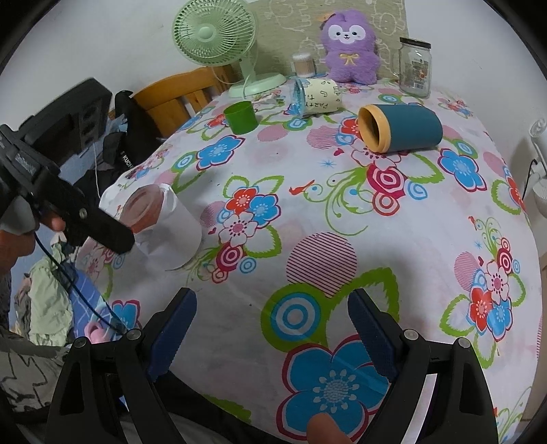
Q: Determine whether the point at column 214, row 111 is positioned at a distance of less than 28 cm from the camera.
A: No.
Q: What is the distance between the camera and the point at column 228, row 258? Reply in plain English.
A: About 19.6 cm.
Q: Can you estimate how far the point at column 228, row 258 is from the point at column 174, row 207? Reply in plain English.
A: 6.9 cm or so.
Q: The point at column 174, row 207: less than 20 cm from camera?
A: Yes.
